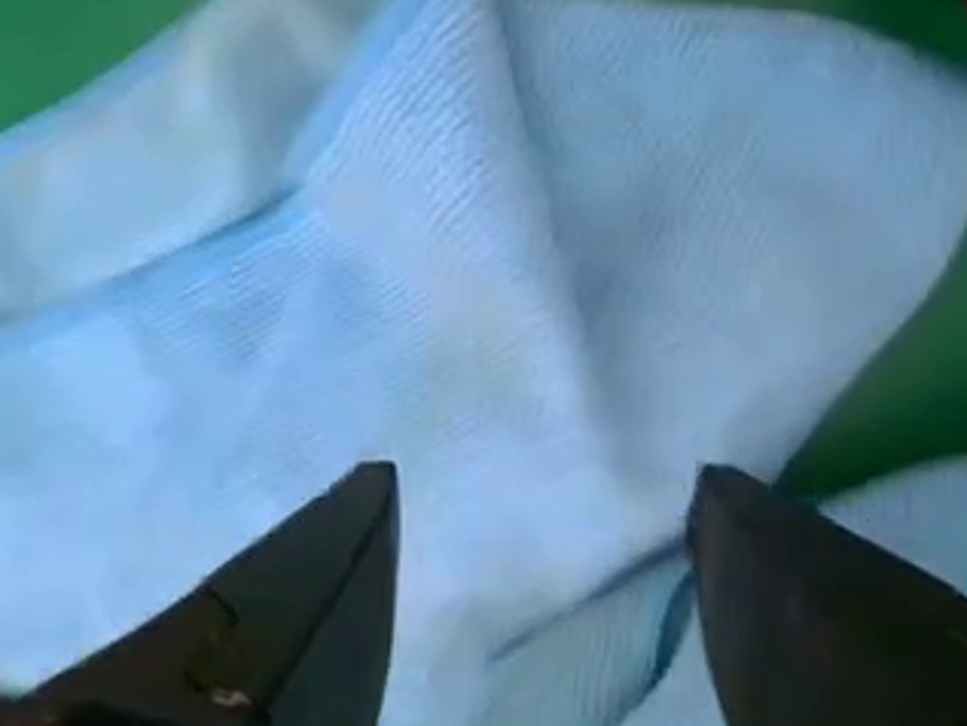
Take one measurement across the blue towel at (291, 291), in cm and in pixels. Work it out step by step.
Real size ≈ 15.9 cm
Edges: (161, 37), (484, 666)
Size in pixels = √((484 - 161)² + (666 - 37)²) = 707 px
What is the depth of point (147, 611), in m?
0.234
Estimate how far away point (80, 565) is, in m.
0.233
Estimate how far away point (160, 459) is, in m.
0.232
